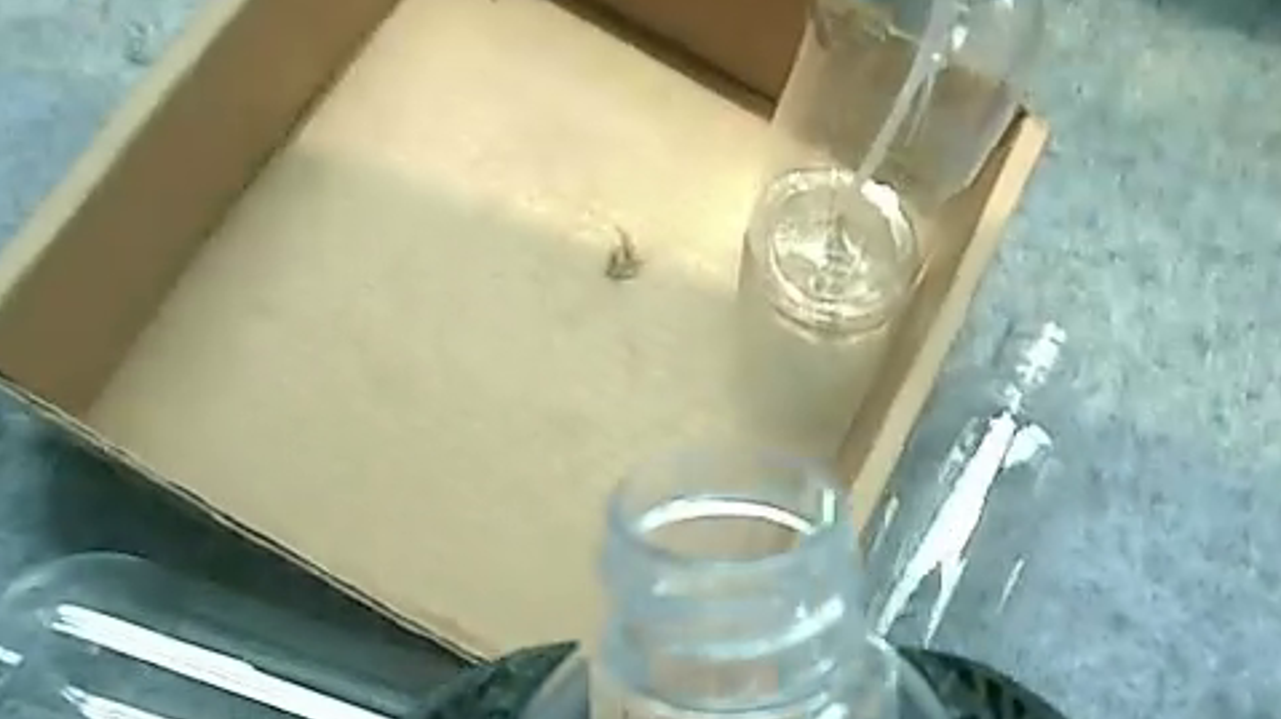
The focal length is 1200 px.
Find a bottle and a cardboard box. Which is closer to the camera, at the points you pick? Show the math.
Bottle: pixel (129, 674), depth ≈ 23.1 cm
Cardboard box: pixel (324, 287), depth ≈ 25.9 cm
Depths: 23.1 < 25.9
Closer to the camera: bottle
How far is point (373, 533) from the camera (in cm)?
24.5
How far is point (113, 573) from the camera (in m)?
0.24
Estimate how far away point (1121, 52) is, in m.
0.32
